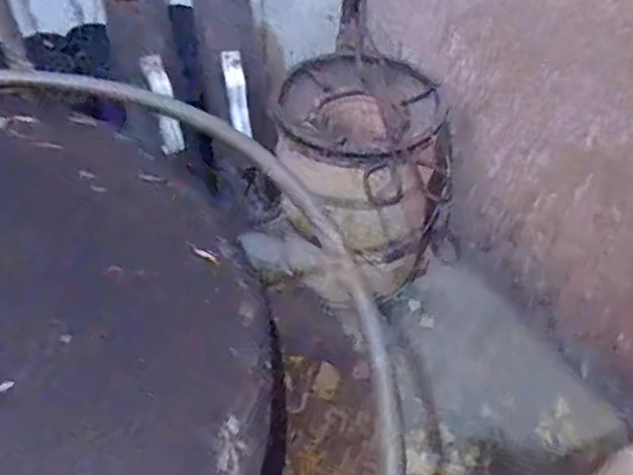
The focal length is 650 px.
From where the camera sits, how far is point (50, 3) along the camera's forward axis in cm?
139.2

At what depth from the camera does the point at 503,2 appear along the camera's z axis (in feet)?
3.109

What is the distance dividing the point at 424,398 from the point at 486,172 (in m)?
0.386

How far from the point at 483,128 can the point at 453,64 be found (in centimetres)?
11.6

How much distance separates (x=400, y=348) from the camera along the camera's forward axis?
1.092 metres

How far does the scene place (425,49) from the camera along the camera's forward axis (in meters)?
1.102

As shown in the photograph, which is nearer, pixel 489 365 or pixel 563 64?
pixel 563 64

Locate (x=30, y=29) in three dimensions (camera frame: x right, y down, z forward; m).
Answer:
(-0.603, -0.439, 1.402)

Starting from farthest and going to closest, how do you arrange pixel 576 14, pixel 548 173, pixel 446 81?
pixel 446 81
pixel 548 173
pixel 576 14

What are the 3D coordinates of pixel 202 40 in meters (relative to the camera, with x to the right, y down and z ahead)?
(-0.178, -0.309, 1.028)

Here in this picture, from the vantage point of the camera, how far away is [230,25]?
40.12 inches

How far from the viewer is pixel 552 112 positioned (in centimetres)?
92.1

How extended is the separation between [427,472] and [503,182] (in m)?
0.470

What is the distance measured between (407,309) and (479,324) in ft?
0.432

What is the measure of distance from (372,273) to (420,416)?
23.8 cm

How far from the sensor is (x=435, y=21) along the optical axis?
3.508 ft

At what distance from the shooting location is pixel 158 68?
101.9cm

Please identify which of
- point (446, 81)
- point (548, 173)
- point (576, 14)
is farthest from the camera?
point (446, 81)

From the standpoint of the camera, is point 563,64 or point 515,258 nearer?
point 563,64

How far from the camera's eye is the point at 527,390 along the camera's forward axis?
1037 millimetres

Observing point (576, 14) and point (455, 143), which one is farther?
point (455, 143)

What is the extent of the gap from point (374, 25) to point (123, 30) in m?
0.442

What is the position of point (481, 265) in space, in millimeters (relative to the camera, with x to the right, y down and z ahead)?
(299, 51, 1157)
